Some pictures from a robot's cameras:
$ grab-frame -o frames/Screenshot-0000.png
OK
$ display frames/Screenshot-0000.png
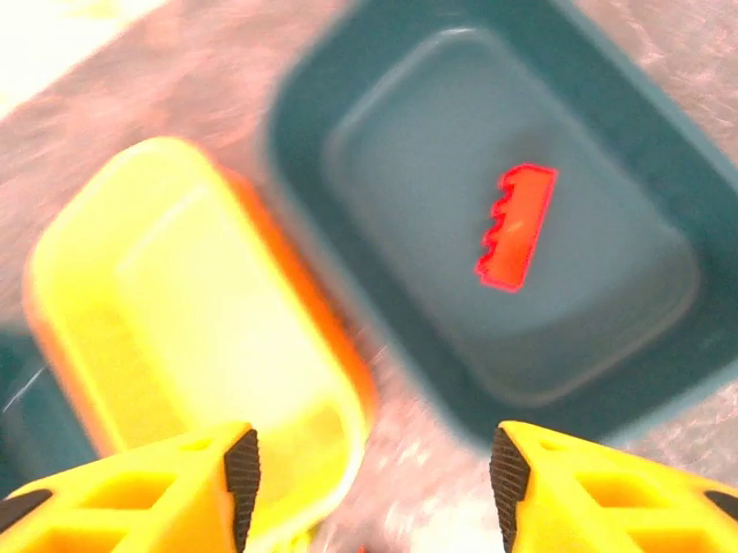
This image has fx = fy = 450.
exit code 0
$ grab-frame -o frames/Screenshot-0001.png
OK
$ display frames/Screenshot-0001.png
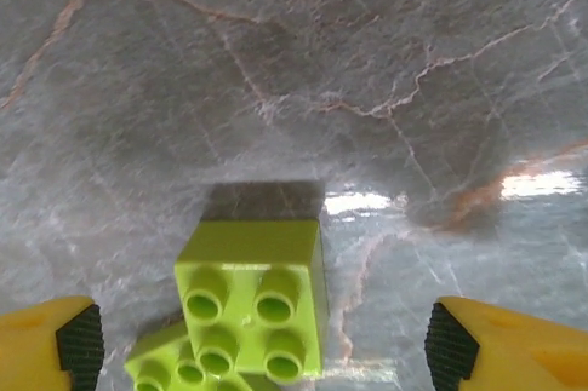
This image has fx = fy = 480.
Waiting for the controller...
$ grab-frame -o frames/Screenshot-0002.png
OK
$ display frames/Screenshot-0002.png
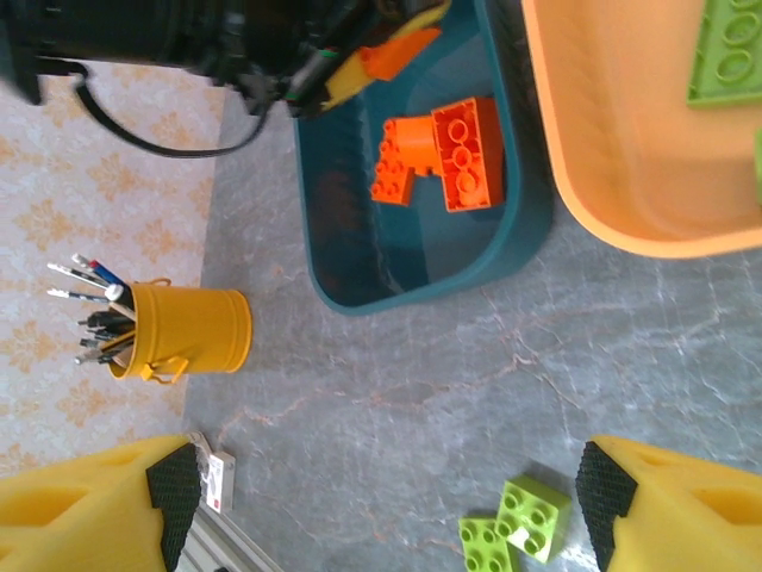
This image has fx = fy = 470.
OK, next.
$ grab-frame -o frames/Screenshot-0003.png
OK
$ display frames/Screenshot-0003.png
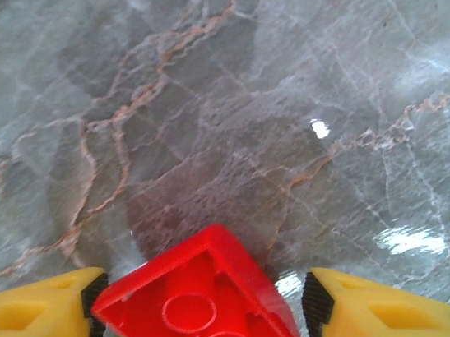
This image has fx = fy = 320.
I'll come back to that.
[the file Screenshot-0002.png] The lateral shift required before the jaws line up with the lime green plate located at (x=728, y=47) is 15 centimetres to the right.
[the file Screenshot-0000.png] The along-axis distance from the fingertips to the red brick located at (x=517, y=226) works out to 15 centimetres.
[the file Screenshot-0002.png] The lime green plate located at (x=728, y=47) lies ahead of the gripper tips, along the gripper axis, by 16 centimetres.
